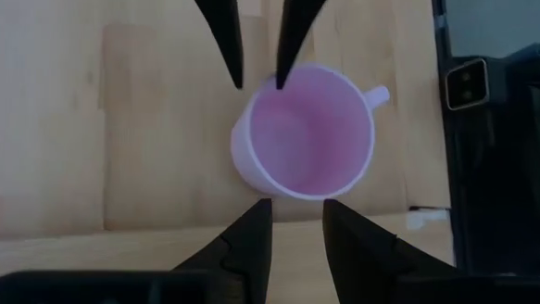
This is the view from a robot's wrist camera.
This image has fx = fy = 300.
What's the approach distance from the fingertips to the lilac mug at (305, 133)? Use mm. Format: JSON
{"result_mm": 156}

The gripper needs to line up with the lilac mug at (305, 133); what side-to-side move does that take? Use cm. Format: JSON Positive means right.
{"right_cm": 1.7}

